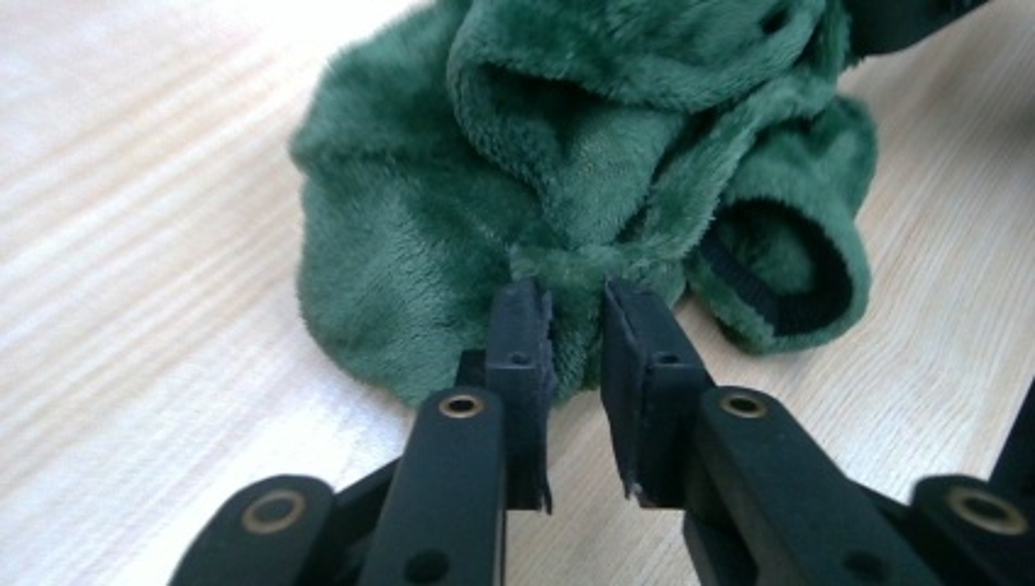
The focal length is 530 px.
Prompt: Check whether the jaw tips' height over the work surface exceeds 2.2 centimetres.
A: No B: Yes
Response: B

